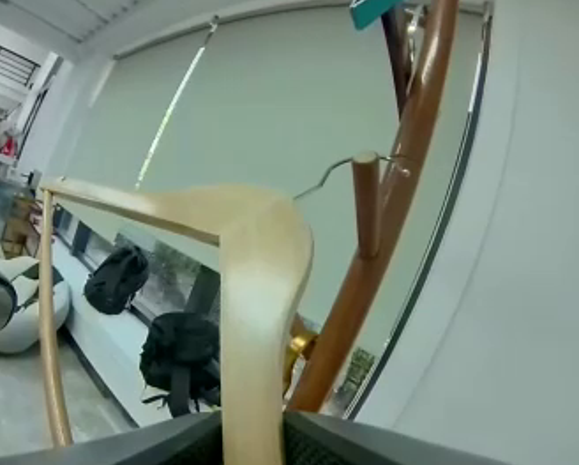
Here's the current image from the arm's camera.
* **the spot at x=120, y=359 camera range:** 1068 mm.
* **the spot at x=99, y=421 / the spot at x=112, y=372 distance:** 277 mm.
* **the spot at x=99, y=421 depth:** 927 mm.
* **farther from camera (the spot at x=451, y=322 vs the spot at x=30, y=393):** The spot at x=30, y=393.
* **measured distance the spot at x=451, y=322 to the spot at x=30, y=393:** 1847 mm.
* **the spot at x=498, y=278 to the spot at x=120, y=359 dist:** 1558 mm.
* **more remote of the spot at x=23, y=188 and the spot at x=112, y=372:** The spot at x=23, y=188.
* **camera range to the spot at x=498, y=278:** 614 mm.
